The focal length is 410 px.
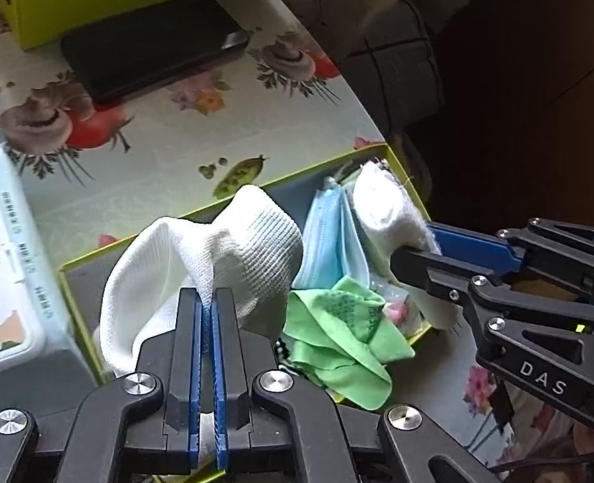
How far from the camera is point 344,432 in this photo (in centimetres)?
7.2

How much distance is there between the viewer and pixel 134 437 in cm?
6.9

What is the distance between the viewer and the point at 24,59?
0.843ft

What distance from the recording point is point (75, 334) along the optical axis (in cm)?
19.9

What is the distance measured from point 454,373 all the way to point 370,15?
0.42 metres

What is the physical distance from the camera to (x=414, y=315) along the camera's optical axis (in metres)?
0.32

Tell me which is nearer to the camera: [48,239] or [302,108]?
[48,239]

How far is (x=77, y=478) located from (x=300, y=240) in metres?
0.12

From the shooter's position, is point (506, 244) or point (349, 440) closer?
point (349, 440)

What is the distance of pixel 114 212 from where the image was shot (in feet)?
0.86

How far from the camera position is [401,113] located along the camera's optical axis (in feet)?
2.38

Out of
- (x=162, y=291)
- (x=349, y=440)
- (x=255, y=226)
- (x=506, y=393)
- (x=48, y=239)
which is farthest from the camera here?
(x=506, y=393)

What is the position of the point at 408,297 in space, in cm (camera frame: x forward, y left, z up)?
(31.5, -8.9, -4.4)

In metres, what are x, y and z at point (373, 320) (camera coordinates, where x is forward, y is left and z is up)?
(0.283, -0.055, -0.055)

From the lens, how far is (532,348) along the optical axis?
0.13 meters

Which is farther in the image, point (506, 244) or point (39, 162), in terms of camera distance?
point (39, 162)

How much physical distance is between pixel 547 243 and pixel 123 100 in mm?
306

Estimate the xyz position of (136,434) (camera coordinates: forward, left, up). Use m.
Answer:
(0.069, 0.028, -0.038)

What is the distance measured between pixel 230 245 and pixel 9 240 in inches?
5.01

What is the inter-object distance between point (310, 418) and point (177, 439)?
2.5cm

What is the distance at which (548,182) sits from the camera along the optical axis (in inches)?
33.41

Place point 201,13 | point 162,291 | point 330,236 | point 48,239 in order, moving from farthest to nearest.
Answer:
point 201,13
point 330,236
point 48,239
point 162,291

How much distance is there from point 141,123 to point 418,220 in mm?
217
